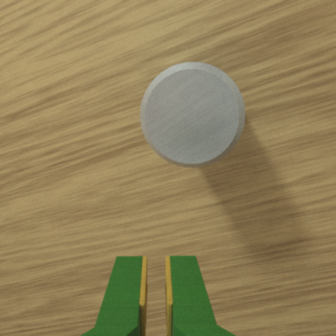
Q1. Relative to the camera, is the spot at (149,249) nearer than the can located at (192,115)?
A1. No

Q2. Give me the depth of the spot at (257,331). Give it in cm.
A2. 37

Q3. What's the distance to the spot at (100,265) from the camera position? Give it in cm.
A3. 37

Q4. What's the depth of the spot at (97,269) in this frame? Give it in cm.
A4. 37

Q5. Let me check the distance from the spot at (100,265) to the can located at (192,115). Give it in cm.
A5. 28

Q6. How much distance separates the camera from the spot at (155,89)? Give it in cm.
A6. 17

